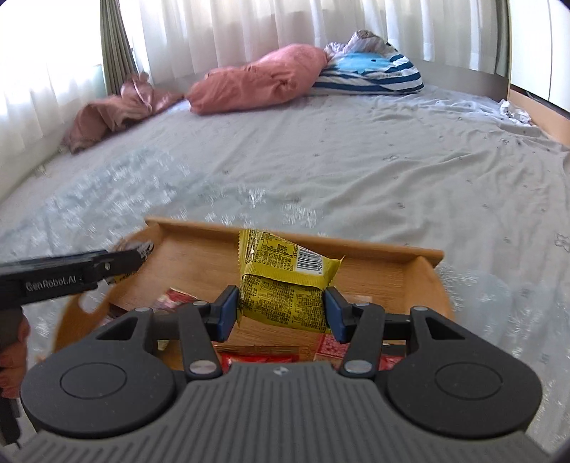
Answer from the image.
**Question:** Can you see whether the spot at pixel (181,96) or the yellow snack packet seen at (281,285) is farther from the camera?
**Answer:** The spot at pixel (181,96).

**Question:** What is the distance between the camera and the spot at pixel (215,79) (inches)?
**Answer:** 34.0 inches.

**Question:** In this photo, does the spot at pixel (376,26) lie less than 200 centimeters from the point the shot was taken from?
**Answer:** Yes.

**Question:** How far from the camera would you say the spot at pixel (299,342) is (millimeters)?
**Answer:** 203 millimeters.

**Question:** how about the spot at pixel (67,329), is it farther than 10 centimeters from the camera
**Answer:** Yes.

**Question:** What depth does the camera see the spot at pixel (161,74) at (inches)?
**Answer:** 52.7 inches.

